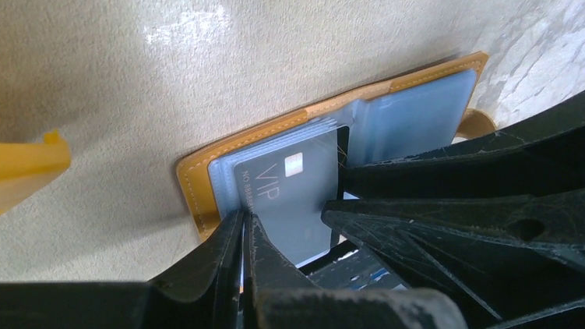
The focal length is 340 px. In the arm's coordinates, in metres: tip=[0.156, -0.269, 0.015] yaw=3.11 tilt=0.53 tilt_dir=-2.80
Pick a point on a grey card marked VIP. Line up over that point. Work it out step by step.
Grey card marked VIP: at (291, 197)
Where the gripper would land: (233, 204)
Error right in the image ≈ 0.025 m
Error up in the image ≈ 0.004 m
Image right, in the arm's axes = (cos(yaw), sin(yaw)) = (cos(3.11), sin(3.11)) = (-1.000, 0.032)
Image up, in the arm's axes = (-sin(yaw), cos(yaw)) = (-0.032, -1.000)
Move = error right × image right + error up × image up = 0.025 × (-1.000, 0.032) + 0.004 × (-0.032, -1.000) = (-0.025, -0.003) m
Goal = tip + move = (0.156, -0.269) + (-0.025, -0.003) = (0.131, -0.272) m
Distance to move = √((-0.025)² + (-0.003)²) = 0.025 m
Lined up to begin with (within 0.02 m)? 0.025 ≥ 0.02, so no
